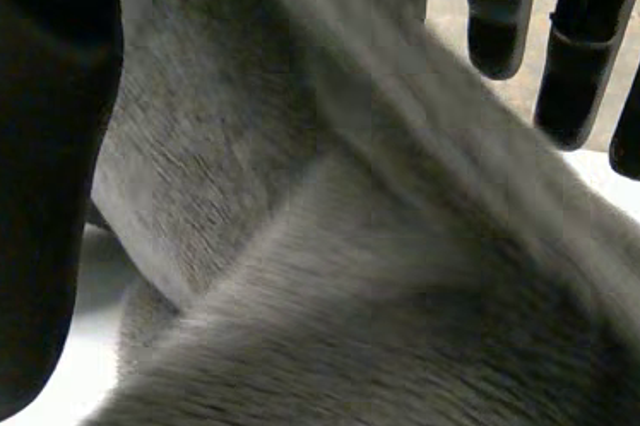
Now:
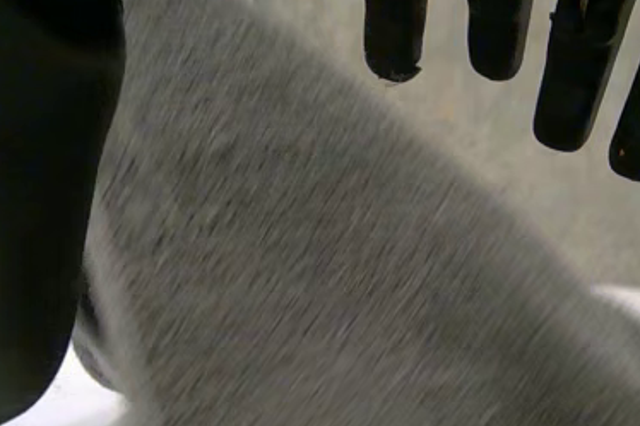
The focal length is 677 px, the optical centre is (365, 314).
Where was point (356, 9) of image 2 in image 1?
out of view
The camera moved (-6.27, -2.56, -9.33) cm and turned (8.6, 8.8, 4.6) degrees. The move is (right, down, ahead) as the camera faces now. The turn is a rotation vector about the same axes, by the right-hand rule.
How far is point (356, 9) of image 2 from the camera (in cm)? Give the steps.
Same point in image 1: out of view, so can't triangulate
Estimated depth ≈ 82.9 cm
